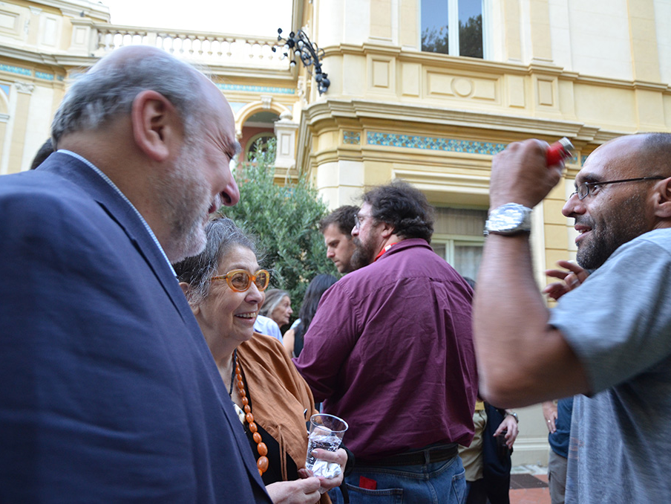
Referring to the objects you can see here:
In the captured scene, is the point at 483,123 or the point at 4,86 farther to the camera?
the point at 4,86

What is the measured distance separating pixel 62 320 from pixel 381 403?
164 cm

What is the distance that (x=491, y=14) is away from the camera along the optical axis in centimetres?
802

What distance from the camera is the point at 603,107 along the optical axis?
7741 millimetres

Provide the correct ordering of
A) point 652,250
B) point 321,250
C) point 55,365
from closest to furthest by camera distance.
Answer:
point 55,365, point 652,250, point 321,250

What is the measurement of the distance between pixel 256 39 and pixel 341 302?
50.3ft

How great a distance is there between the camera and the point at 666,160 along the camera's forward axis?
4.02ft

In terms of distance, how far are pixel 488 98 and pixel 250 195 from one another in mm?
3813

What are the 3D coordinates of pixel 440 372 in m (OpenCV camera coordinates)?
(0.45, 0.52, 2.14)

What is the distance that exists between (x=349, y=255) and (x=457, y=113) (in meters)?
4.23

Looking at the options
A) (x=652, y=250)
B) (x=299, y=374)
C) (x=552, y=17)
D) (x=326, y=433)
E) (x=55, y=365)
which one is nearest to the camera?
(x=55, y=365)

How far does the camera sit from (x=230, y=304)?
1.82m

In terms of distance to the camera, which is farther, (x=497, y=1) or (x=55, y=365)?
(x=497, y=1)

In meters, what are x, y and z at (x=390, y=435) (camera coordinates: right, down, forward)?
(0.22, 0.75, 2.02)

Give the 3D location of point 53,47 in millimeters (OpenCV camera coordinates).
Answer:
(-8021, -5812, 14424)

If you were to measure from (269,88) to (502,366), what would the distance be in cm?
1559

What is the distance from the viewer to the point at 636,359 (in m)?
0.88

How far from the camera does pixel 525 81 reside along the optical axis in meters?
7.51

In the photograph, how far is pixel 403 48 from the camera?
7.31m

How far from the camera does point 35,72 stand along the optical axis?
46.6 feet

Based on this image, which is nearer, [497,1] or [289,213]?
[289,213]

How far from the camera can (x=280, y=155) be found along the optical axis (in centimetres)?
1061

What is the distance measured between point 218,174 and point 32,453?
27.4 inches
